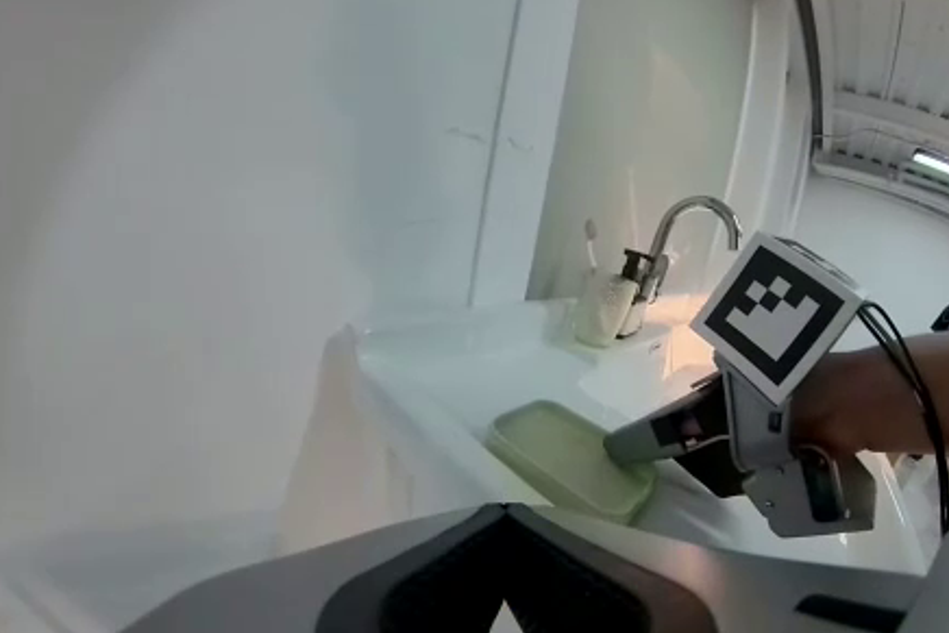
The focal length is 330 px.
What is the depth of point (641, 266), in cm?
57.2
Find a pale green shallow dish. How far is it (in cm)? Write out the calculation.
Pixel: (553, 447)
Opposite edges: (506, 415), (639, 510)
Size in pixels = √((639 - 506)² + (510 - 415)²) = 163 px
True size ≈ 12.2 cm
Depth = focal length × true size / size in pixels = 330 × 12.2 / 163 = 24.7 cm
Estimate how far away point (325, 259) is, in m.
0.27
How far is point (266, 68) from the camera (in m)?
0.18
